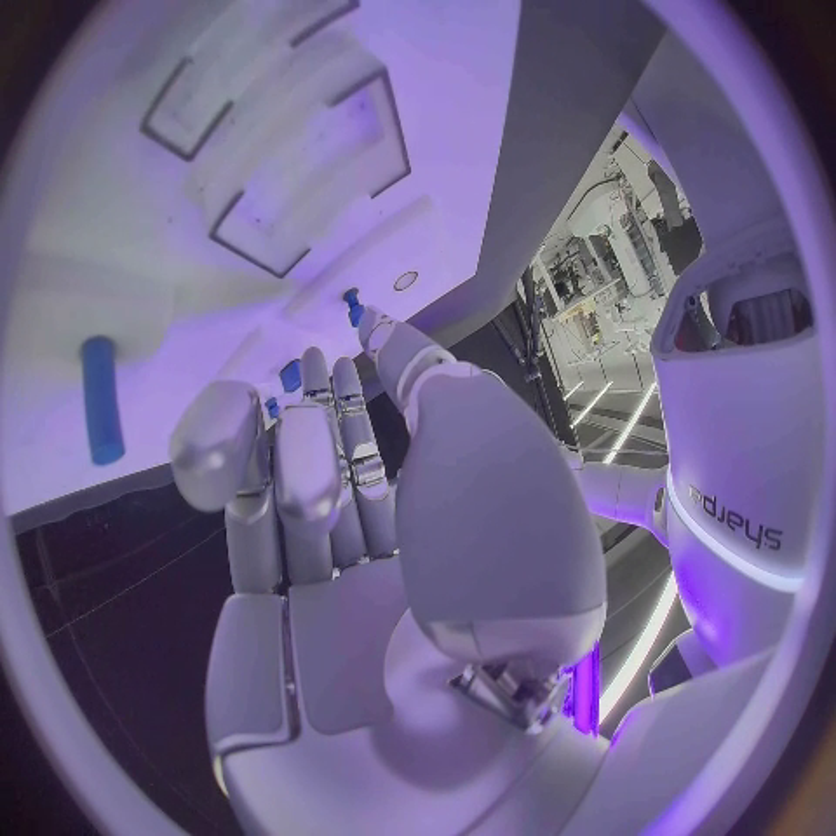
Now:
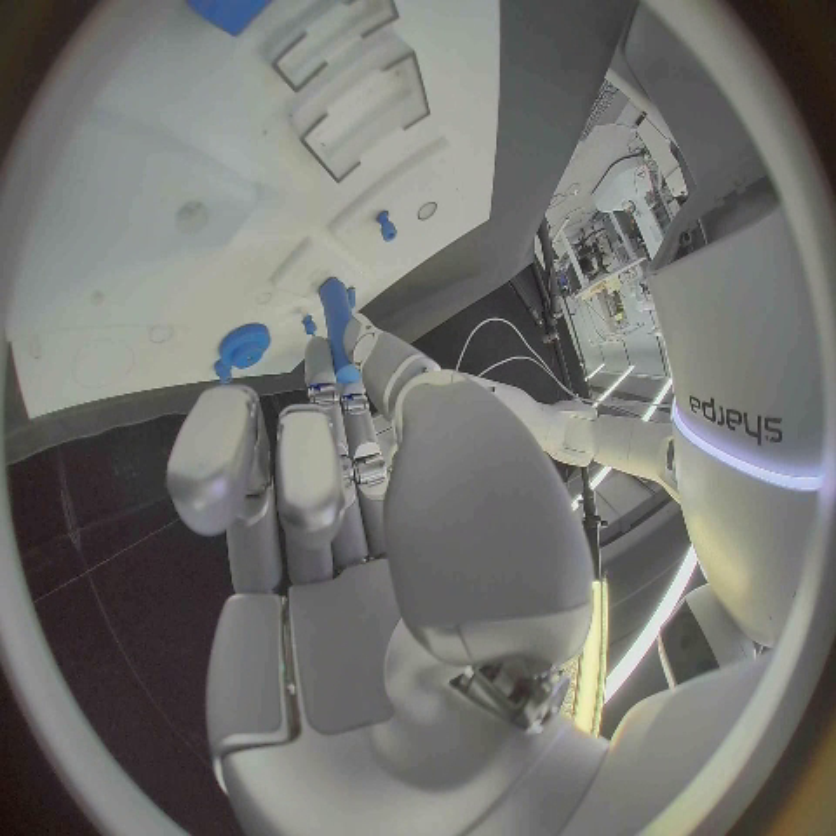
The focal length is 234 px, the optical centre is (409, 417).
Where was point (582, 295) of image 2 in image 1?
[559, 318]
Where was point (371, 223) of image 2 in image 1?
[337, 303]
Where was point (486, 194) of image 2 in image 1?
[474, 251]
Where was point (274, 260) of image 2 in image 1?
[221, 356]
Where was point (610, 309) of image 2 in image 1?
[586, 330]
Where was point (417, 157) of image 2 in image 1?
[392, 223]
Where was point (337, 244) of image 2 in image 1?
[296, 328]
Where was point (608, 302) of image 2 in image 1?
[584, 323]
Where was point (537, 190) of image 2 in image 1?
[527, 240]
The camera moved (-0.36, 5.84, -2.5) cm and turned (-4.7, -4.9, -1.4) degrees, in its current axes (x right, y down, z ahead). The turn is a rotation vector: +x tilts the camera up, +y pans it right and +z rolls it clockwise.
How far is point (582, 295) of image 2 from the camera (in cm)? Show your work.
In image 1: (559, 318)
Lens distortion: too large to triangulate
Depth by eye ≈ 231.6 cm
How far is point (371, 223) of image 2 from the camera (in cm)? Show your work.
In image 1: (337, 303)
Lens distortion: too large to triangulate
Depth by eye ≈ 18.5 cm
